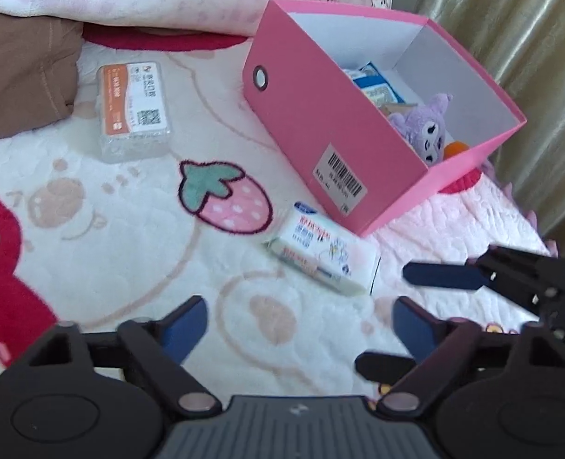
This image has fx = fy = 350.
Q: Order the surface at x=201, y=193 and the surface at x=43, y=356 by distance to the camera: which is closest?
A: the surface at x=43, y=356
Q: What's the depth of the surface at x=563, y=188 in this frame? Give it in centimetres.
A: around 56.5 cm
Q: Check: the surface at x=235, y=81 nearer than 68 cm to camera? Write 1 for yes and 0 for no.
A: 1
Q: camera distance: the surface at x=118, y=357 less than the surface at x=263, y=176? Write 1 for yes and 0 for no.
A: 1
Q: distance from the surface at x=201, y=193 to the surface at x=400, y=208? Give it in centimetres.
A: around 16.2 cm
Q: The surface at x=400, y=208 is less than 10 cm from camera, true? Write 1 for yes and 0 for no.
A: 0
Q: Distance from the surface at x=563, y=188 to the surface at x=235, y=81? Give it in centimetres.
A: around 69.5 cm
